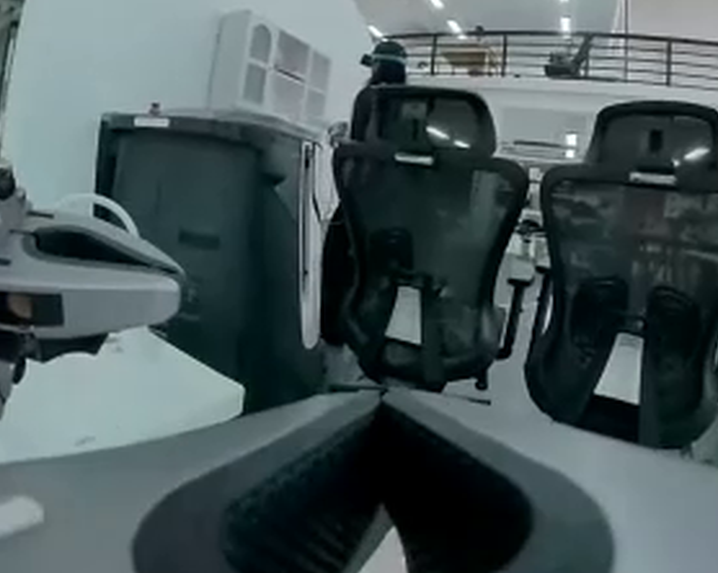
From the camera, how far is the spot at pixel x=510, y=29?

Approx. 4.65 m.

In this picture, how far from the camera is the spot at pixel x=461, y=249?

Approx. 0.98 m.

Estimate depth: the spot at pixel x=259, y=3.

Approx. 2.25 m.

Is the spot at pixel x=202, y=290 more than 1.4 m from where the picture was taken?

Nope.

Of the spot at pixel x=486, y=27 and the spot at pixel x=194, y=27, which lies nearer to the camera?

The spot at pixel x=194, y=27.

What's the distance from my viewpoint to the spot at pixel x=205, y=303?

Approx. 1.03 m.

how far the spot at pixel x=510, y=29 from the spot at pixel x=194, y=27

Approx. 4.83 m.

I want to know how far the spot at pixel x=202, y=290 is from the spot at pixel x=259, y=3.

Approx. 2.35 m.

